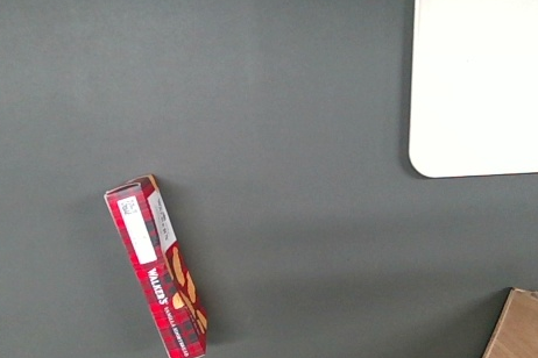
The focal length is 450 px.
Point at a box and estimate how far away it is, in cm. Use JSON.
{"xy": [135, 202], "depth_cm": 48.4}
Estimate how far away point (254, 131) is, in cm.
55.4
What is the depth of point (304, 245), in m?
0.591
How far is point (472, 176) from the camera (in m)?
0.566
